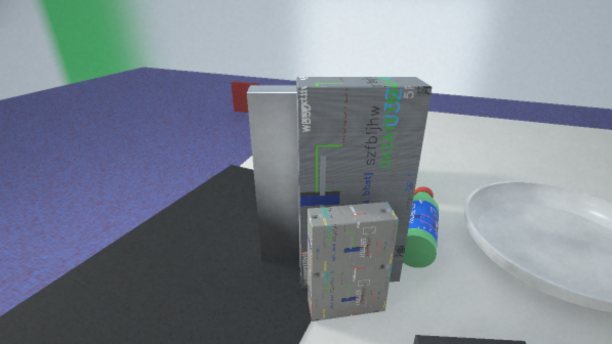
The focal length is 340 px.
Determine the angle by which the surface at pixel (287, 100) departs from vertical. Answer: 0 degrees
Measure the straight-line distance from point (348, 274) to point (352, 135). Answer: 13 centimeters
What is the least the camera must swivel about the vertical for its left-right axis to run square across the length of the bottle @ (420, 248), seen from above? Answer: 21 degrees
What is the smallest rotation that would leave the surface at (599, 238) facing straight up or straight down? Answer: 0 degrees
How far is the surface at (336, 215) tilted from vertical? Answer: 90 degrees
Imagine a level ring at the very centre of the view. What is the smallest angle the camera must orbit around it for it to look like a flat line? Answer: 28 degrees
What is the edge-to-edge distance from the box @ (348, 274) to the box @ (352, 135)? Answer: 1 centimeter
